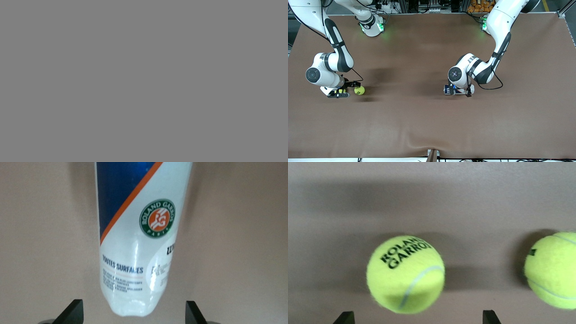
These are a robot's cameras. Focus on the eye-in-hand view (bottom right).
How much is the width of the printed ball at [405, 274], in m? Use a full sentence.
The printed ball at [405, 274] has a width of 0.066 m.
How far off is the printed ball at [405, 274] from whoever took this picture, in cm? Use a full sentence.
Relative to the camera, the printed ball at [405, 274] sits at a depth of 16.6 cm.
